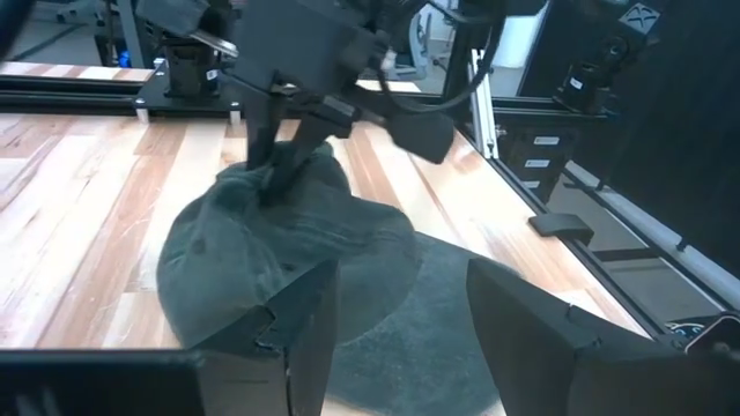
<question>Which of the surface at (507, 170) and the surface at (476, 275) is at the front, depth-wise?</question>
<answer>When the surface at (507, 170) and the surface at (476, 275) are compared by distance to the camera, the closer is the surface at (476, 275).</answer>
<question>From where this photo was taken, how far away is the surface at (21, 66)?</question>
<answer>The depth of the surface at (21, 66) is 55.5 cm.</answer>
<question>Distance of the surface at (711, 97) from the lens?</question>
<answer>The surface at (711, 97) lies at roughly 165.5 cm from the camera.</answer>
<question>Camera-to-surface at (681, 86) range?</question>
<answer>The range from the camera to the surface at (681, 86) is 177.4 cm.</answer>
